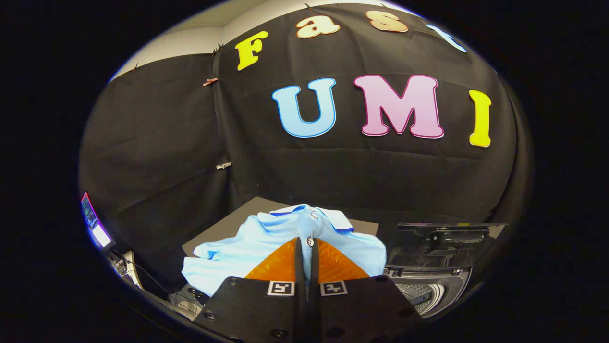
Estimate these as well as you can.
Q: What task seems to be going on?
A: Handling a piece of clothing
Q: Is it the spot at pixel column 297, row 110 or the spot at pixel column 308, row 163 that's closer to the camera? Answer in a sentence.
A: In the depth comparison of the spot at pixel column 297, row 110 and the spot at pixel column 308, row 163, the closer one is the spot at pixel column 297, row 110.
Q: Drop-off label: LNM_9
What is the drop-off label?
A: The drop-off label is LNM_9.
Q: How far back from the lens is the spot at pixel column 262, row 133? Answer in a sentence.
A: The camera depth at the spot at pixel column 262, row 133 is 86.0 cm.
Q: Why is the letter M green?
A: The letter M is actually pink, not green.
Q: Okay, the point at column 224, row 229 versus the spot at pixel column 256, row 82: which one's closer to the camera? Answer in a sentence.
A: Out of the point at column 224, row 229 and the spot at pixel column 256, row 82, closest to the camera is the point at column 224, row 229.
Q: What's the distance from my viewpoint to the spot at pixel column 359, row 126? Answer in a sentence.
A: The photo places the spot at pixel column 359, row 126 at a depth of 61.2 cm.
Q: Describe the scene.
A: A fisheye view shows a black gripper with orange fingers and square black-and-white markers in front of a light blue garment. Behind it hangs a black cloth backdrop decorated with large colorful letters. A machine with a round opening sits to the right, and a lit screen is at the left edge.
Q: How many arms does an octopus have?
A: Eight
